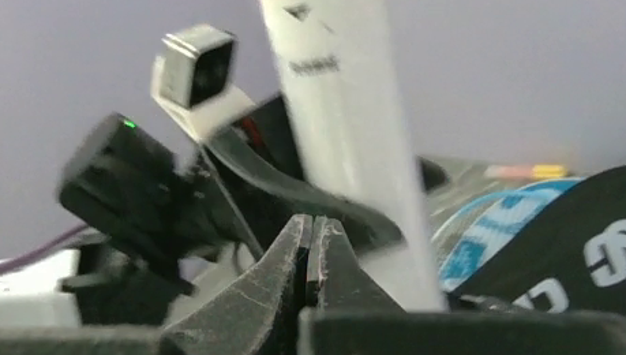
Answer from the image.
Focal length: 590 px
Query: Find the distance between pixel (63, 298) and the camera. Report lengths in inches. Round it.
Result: 16 in.
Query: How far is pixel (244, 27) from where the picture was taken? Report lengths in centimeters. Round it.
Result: 104 cm.
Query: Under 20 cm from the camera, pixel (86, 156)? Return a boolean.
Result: False
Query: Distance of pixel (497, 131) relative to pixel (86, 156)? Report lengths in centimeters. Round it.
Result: 64 cm.
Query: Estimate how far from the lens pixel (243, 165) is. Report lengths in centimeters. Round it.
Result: 32 cm.
